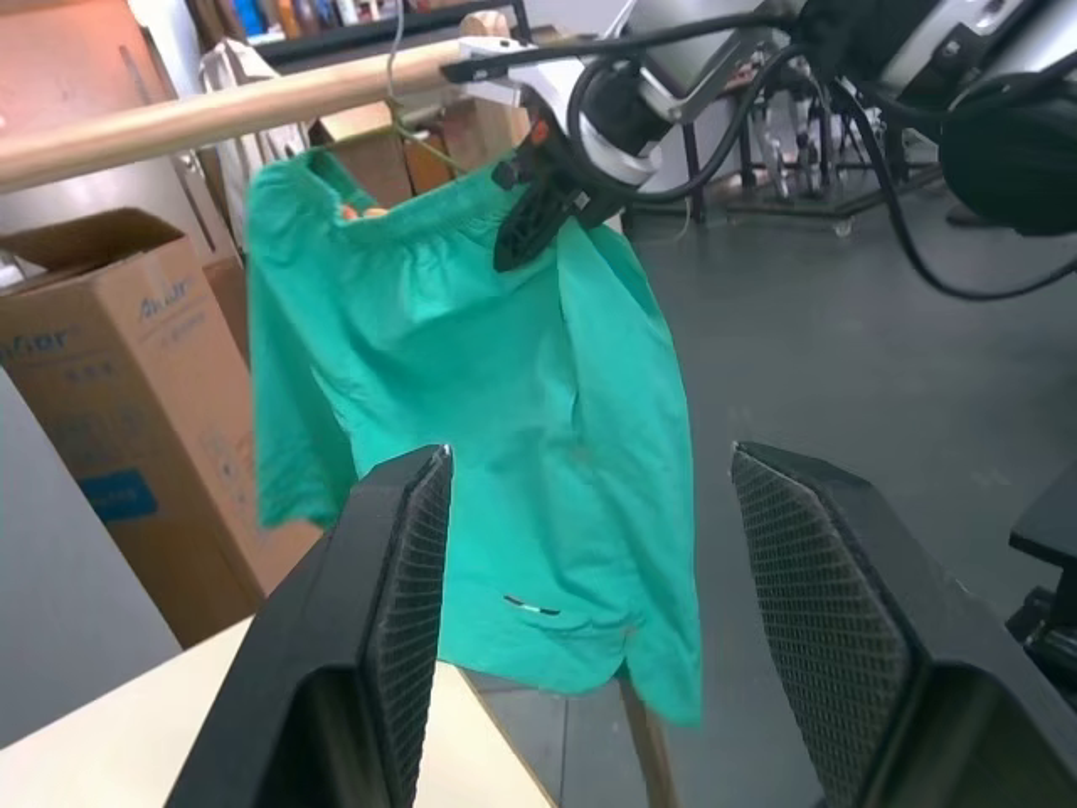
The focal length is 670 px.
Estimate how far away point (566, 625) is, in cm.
36.3
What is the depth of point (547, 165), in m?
0.331
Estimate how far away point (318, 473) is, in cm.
43.4
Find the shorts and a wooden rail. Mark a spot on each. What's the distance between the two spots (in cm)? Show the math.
Shorts: pixel (504, 423), depth ≈ 39.7 cm
Wooden rail: pixel (185, 116), depth ≈ 34.8 cm
Gap in the image plane ≈ 23.4 cm
Depth gap = 39.7 − 34.8 = 4.9 cm
Total distance = √(gap in the image plane² + depth gap²) = √(23.4² + 4.9²) = 23.9 cm
